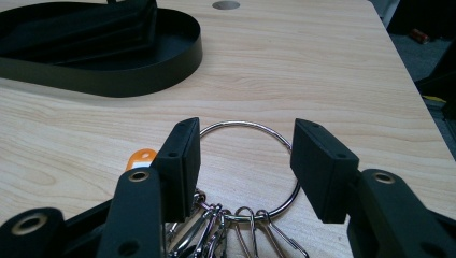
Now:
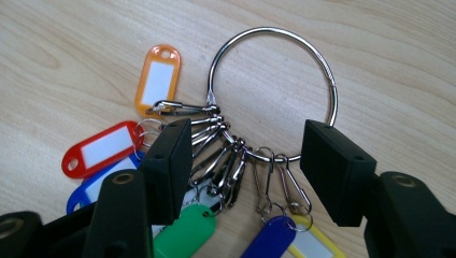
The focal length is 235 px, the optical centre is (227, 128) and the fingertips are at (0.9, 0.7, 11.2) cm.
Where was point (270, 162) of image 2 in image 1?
[251, 220]
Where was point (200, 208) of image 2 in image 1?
out of view
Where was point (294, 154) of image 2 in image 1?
[273, 209]
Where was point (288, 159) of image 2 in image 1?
[269, 214]
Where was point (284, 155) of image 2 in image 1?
[264, 210]
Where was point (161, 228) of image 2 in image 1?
out of view
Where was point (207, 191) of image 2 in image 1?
out of view
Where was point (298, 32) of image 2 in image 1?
[250, 120]
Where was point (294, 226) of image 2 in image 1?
out of view
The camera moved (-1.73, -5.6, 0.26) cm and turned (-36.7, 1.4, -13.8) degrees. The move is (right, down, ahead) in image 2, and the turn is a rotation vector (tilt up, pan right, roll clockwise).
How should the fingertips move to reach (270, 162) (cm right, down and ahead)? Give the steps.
Same point in image 1: (251, 220)
Lens distortion: small
Corrected for the turn = (251, 220) rotated by (36.7, -1.4, 13.8) degrees = (241, 67)
Disparity in y = 67 - 162 = -95 px
Pixels from centre = 67 - 128 = -61 px
Depth = (focal length × move down - pixels from centre × move ahead) / disparity = (235 × (-5.6) - (-61) × 0.26) / (-95) = (-1316 - (-15.86)) / (-95) = -1300.14 / (-95) = 13.7 cm
Right of the camera = (x - centre x) × depth / focal length = (270 - 227) × 13.7 / 235 = 2.5 cm
Down from the camera = (y - centre y) × depth / focal length = (162 - 128) × 13.7 / 235 = 2.0 cm
Offset = (right, down, depth) - fingertips = (2.5, 2.0, 13.7) - (0.9, 0.7, 11.2) = (1.6, 1.3, 2.5) cm
Between the fingers? no
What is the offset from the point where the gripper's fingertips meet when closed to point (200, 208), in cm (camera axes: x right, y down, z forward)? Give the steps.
Same point in image 1: out of view, so can't triangulate
Depth ≈ 12.9 cm
Right of the camera = (x - centre x) × depth / focal length = (200 - 227) × 12.9 / 235 = -1.5 cm
Down from the camera = (y - centre y) × depth / focal length = (208 - 128) × 12.9 / 235 = 4.4 cm
Offset = (right, down, depth) - fingertips = (-1.5, 4.4, 12.9) - (0.9, 0.7, 11.2) = (-2.4, 3.7, 1.7) cm
Between the fingers? no
